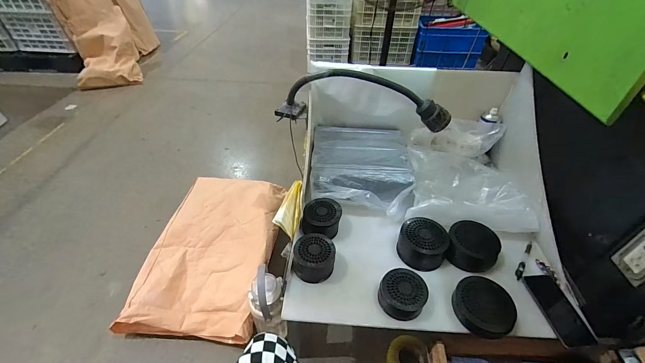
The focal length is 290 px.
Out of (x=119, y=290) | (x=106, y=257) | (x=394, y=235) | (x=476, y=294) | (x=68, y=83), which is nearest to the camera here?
(x=476, y=294)

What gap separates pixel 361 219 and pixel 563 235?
519mm

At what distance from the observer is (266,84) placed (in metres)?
2.574

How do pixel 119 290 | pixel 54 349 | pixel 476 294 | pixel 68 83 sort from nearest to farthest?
1. pixel 476 294
2. pixel 54 349
3. pixel 119 290
4. pixel 68 83

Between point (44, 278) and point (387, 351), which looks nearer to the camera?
point (387, 351)

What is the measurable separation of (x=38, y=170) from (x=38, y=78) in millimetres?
887

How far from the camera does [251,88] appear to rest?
251.1 centimetres

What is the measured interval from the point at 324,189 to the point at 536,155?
58.8 cm

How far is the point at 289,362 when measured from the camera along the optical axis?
53.8cm

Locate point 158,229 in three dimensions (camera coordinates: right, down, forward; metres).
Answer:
(-0.739, 0.214, 1.302)

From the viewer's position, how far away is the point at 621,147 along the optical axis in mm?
600

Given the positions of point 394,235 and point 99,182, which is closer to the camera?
point 394,235

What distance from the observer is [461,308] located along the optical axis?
2.068 feet

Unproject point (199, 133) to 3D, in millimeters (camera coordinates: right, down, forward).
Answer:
(-777, -301, 1829)

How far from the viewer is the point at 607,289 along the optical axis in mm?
665

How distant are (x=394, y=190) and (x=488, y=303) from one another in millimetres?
356

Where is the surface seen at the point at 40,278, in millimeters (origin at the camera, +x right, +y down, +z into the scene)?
(-1088, 374, 1114)

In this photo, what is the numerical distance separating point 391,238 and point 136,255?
1.042 metres

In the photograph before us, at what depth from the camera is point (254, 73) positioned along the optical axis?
107.75 inches

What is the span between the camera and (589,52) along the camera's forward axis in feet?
1.968

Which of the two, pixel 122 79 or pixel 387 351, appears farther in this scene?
pixel 122 79

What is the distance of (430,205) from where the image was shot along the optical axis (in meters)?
0.761

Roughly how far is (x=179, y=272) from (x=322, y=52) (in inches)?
79.65
